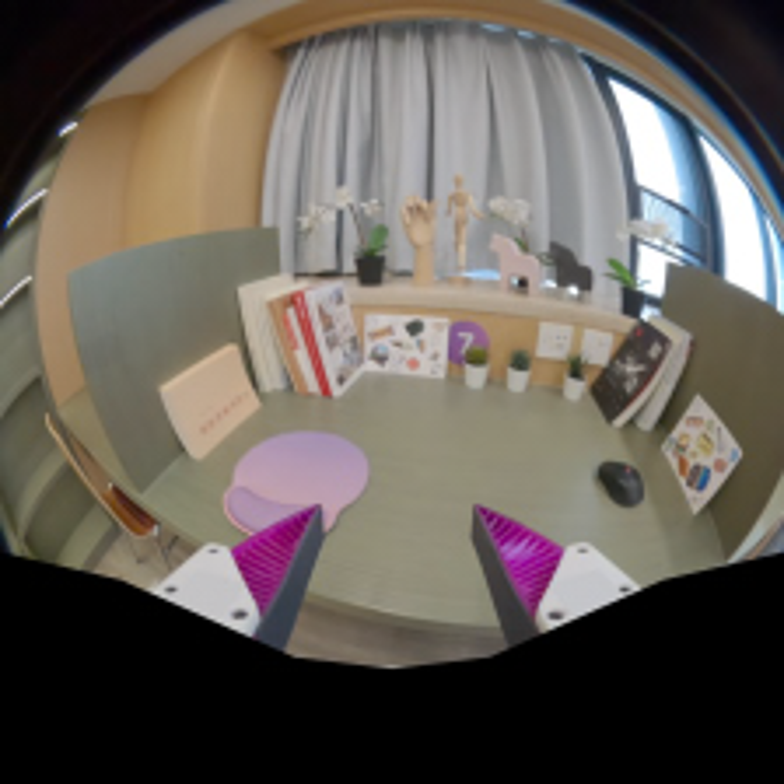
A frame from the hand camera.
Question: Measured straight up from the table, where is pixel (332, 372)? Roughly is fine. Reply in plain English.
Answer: Measured up from the table, pixel (332, 372) is at 6cm.

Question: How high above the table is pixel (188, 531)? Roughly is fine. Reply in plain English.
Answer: Pixel (188, 531) is 0cm above the table.

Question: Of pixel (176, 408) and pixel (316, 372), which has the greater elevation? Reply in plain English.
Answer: The one that's higher is pixel (176, 408).

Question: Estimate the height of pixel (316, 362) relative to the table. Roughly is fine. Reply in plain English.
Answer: Measured up from the table, pixel (316, 362) is at 8cm.

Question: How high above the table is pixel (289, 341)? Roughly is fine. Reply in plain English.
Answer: Pixel (289, 341) is 13cm above the table.

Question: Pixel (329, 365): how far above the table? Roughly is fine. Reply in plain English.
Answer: Pixel (329, 365) is 8cm above the table.

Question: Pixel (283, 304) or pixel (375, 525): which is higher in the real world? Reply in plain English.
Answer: The one that's higher is pixel (283, 304).

